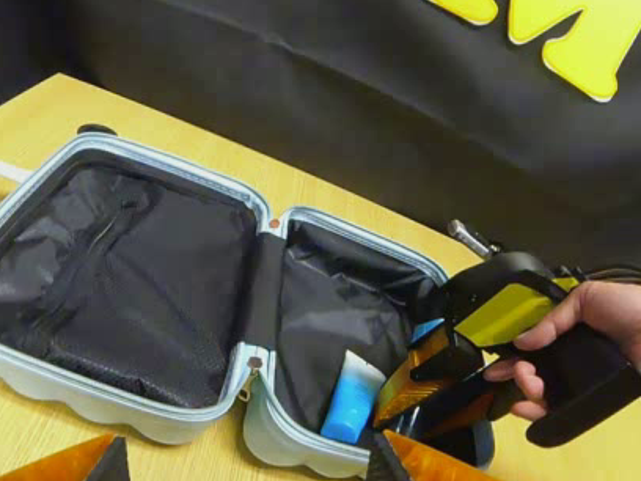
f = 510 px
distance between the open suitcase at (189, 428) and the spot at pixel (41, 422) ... 4.1in
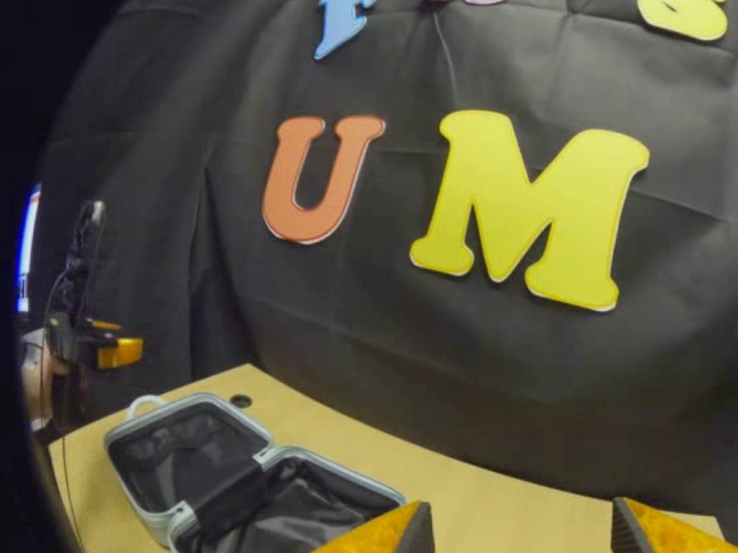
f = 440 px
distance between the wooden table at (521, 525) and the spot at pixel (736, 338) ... 18.4in
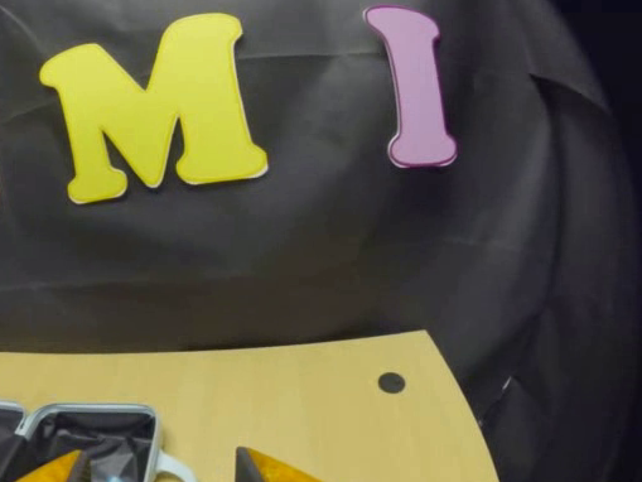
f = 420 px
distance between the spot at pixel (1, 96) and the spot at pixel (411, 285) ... 34.0in
